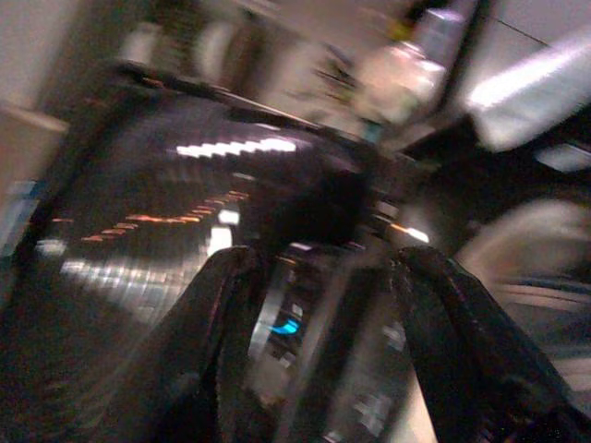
Question: Does the spot at <229, 279> or the spot at <572, 165> sit farther from the camera? Return JSON.
Answer: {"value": "spot at <572, 165>"}

Question: Determine whether the spot at <247, 47> or the spot at <309, 250> is closer to the camera. Return JSON.
Answer: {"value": "spot at <309, 250>"}

Question: Which one is closer up, the spot at <529, 152> or the spot at <569, 82>? Return JSON.
Answer: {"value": "spot at <569, 82>"}

Question: what is distance of the spot at <495, 314> to the camera
[inches] Return JSON.
Answer: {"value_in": 2.7}

Question: How far is it from the spot at <569, 82> over to the spot at <247, 47>? [inches] Return JSON.
Answer: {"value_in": 30.5}

Question: The spot at <229, 279> from the spot at <572, 165>, distance? [inches] Return JSON.
Answer: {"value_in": 12.8}

